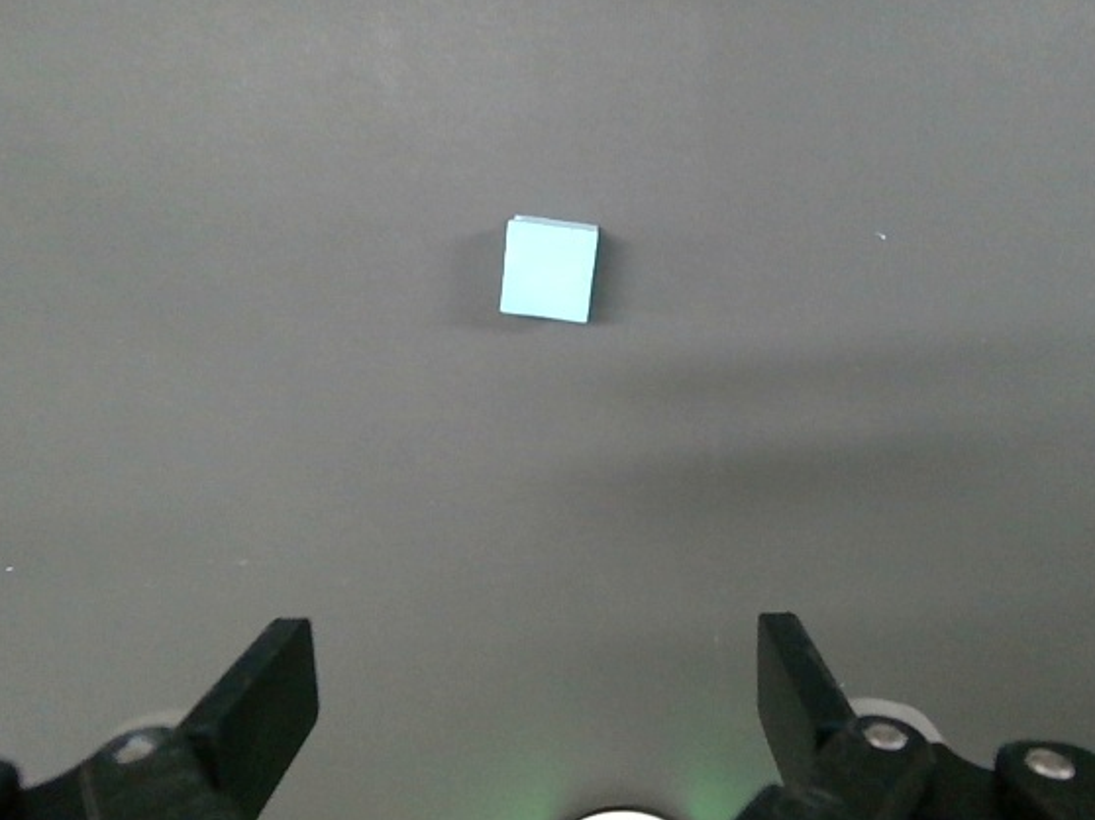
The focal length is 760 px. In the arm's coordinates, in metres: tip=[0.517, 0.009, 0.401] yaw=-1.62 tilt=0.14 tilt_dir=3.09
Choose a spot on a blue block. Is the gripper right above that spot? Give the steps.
Blue block: at (548, 265)
Spot straight below the gripper: (572, 335)
Offset right in the picture ≈ -0.013 m
Offset up in the picture ≈ 0.057 m
Picture right, in the arm's axes = (cos(yaw), sin(yaw)) = (cos(-1.62), sin(-1.62)) = (-0.049, -0.999)
Picture up, in the arm's axes = (-sin(yaw), cos(yaw)) = (0.999, -0.049)
Move = offset right × picture right + offset up × picture up = -0.013 × (-0.049, -0.999) + 0.057 × (0.999, -0.049) = (0.058, 0.010) m
Goal = tip + move = (0.517, 0.009) + (0.058, 0.010) = (0.575, 0.019) m
Length of the move = √(0.058² + 0.010²) = 0.059 m
Lined up (within 0.02 m)? 0.059 ≥ 0.02, so no
